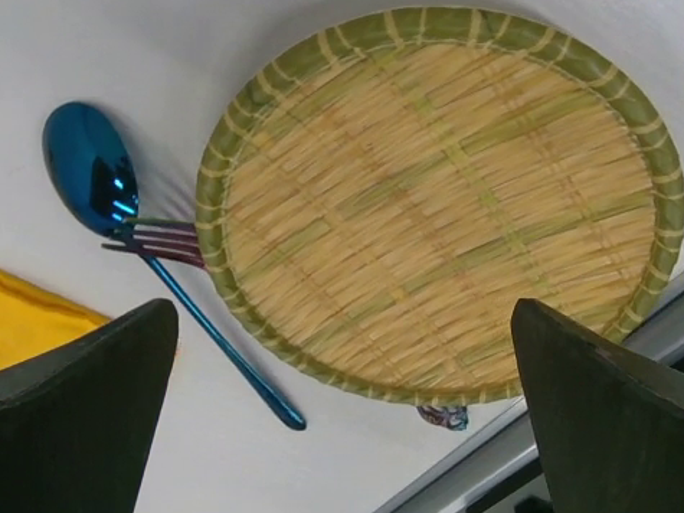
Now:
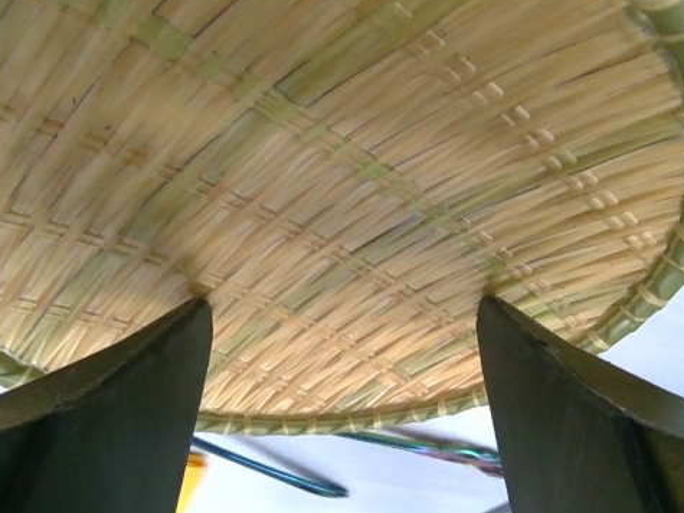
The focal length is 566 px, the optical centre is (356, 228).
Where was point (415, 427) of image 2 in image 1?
hidden
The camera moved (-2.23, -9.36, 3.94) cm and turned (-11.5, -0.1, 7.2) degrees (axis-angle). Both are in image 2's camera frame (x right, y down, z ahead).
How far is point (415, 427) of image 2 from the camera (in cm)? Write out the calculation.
In image 1: hidden, so can't triangulate
Estimated depth ≈ 22.8 cm
